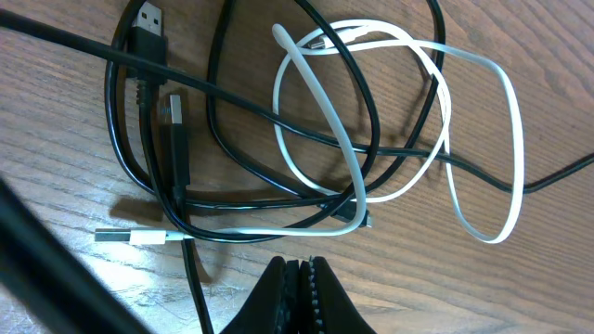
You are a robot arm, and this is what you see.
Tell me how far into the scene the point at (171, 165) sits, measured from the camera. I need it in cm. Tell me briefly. About 13.7 cm.
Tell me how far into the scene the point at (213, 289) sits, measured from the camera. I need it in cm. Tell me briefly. About 15.2 cm.
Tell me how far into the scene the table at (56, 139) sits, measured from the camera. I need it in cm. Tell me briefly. About 12.4 cm.
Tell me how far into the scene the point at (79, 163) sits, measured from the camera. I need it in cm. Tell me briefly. About 12.8 cm.
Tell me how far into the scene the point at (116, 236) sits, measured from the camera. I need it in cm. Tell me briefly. About 13.2 cm.
